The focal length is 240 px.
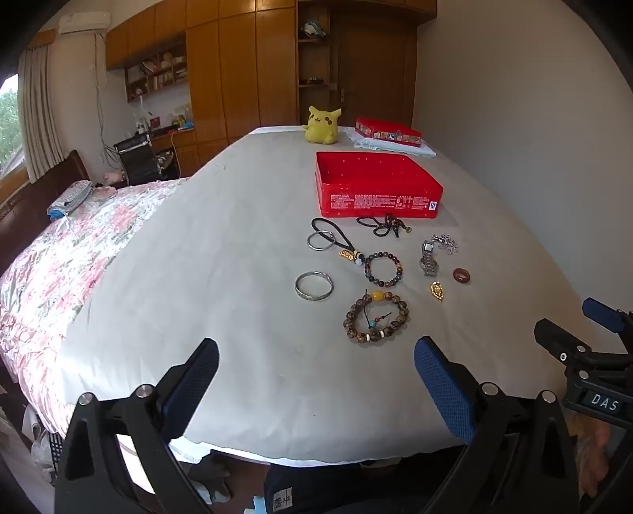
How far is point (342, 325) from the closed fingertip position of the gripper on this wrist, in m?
0.151

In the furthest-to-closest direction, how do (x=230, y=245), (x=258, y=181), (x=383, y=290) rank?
(x=258, y=181) → (x=230, y=245) → (x=383, y=290)

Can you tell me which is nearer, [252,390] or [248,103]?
[252,390]

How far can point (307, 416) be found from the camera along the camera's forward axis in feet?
0.658

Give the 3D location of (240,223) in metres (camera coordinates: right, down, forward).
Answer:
(-0.143, -0.085, 0.436)

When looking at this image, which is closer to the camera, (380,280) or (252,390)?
(252,390)

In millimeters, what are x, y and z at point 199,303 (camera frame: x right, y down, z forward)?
(-157, 46, 296)

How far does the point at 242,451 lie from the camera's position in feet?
0.583

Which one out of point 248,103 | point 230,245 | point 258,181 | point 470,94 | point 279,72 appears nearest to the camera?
point 230,245

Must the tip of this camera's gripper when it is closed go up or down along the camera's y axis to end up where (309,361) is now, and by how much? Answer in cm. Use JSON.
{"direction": "down", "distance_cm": 6.2}

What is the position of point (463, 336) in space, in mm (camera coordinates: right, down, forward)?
(183, 84, 255)

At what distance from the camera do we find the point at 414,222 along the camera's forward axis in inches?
17.63

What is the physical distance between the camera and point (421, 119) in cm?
212.5

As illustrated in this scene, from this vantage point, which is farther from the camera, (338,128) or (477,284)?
(338,128)

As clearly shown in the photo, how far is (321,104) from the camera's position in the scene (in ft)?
7.055

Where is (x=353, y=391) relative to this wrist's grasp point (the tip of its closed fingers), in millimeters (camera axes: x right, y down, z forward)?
(37, 87, 88)

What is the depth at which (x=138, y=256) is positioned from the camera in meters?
0.372

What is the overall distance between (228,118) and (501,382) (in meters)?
2.685

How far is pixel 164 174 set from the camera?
6.601 feet

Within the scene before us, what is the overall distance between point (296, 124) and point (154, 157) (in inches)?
57.62

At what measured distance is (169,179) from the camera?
2.114 meters

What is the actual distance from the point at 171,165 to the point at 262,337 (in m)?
2.692

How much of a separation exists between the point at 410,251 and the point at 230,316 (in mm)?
290

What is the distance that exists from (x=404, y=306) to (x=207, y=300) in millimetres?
255

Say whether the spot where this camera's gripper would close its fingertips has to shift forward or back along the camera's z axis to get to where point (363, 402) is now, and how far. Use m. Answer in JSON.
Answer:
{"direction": "forward", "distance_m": 0.079}

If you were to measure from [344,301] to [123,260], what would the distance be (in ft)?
1.383

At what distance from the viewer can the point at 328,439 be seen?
0.185 meters
